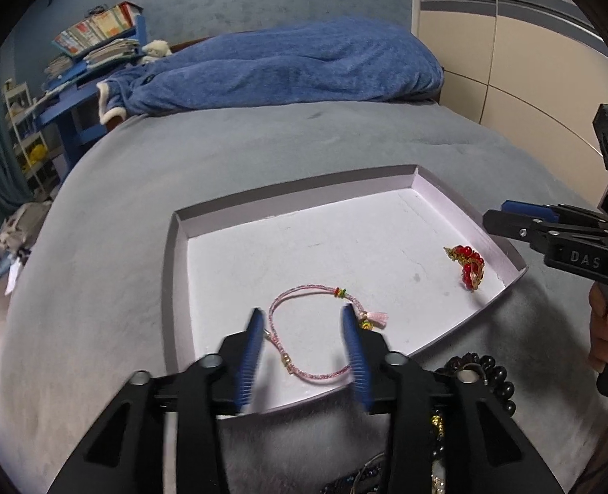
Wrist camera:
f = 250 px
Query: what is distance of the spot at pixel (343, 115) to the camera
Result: Roughly 57.1 centimeters from the viewpoint.
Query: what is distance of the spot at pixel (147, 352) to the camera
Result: Roughly 15.0 centimeters from the viewpoint.
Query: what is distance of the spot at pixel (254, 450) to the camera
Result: Roughly 10.7 centimeters from the viewpoint.
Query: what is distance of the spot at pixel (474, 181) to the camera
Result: Roughly 34.1 centimeters from the viewpoint.
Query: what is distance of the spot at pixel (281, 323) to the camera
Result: Roughly 17.1 centimeters from the viewpoint.
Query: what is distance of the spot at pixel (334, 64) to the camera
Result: Roughly 76.7 centimeters from the viewpoint.
